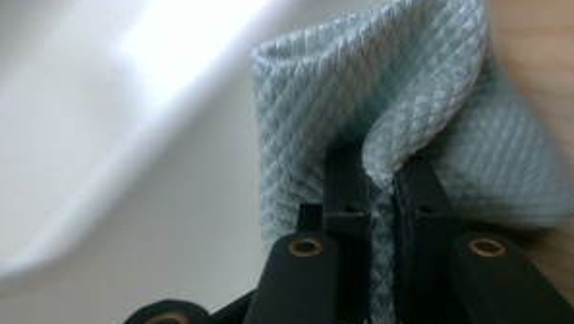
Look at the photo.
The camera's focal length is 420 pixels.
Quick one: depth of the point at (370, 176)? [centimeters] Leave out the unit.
9.3

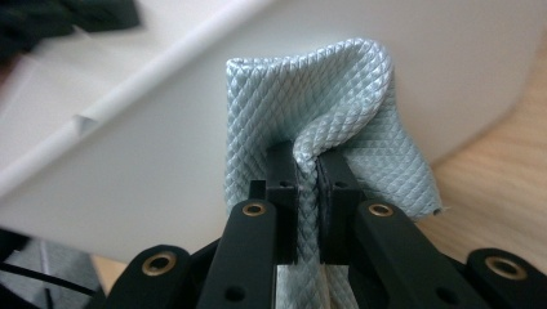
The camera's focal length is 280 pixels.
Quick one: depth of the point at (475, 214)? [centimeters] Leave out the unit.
15.2

